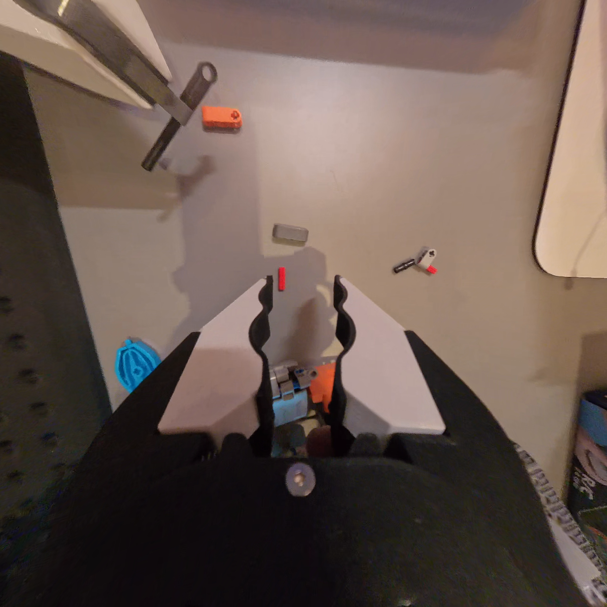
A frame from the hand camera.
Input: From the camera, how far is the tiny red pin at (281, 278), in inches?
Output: Roughly 7.1 in.
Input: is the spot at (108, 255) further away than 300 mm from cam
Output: No
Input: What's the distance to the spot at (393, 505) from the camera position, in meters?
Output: Looks like 0.046 m.
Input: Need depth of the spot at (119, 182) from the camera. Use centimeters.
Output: Approximately 15.7 cm.
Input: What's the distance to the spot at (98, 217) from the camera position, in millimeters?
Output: I'd say 159 mm.
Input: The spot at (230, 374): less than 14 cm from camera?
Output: Yes
